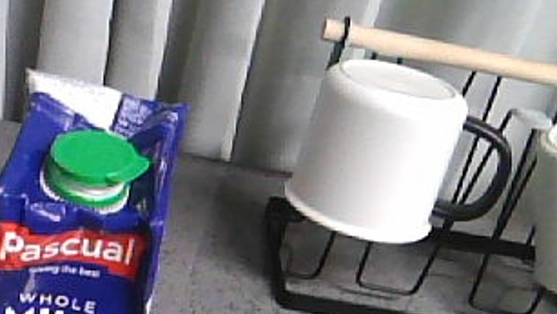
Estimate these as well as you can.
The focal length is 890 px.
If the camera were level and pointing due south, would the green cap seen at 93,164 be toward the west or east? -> east
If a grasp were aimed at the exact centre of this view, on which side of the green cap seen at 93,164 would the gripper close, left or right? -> right
